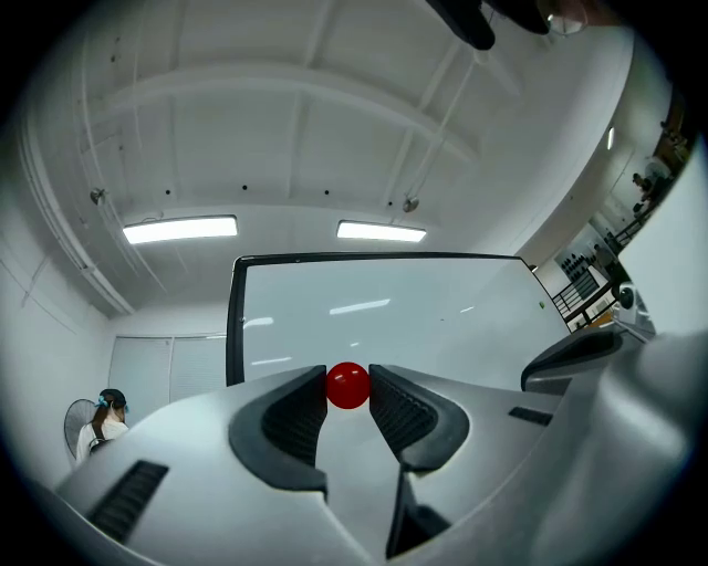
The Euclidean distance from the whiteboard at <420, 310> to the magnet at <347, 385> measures 0.21 metres.
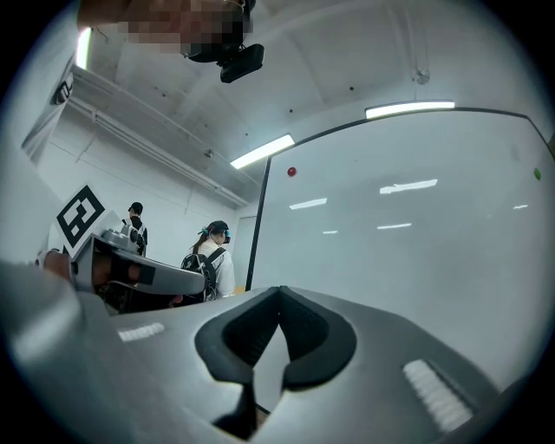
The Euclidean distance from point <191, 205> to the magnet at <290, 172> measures 2.92 metres.
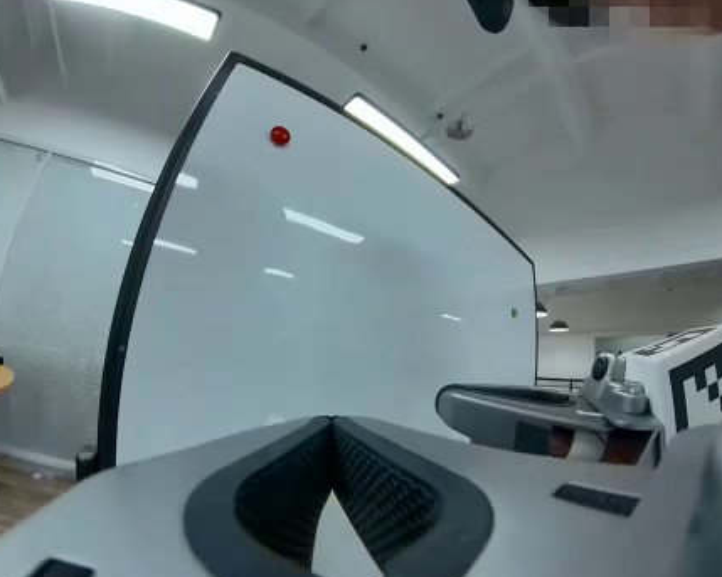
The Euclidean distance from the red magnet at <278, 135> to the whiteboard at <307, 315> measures 0.26 metres.
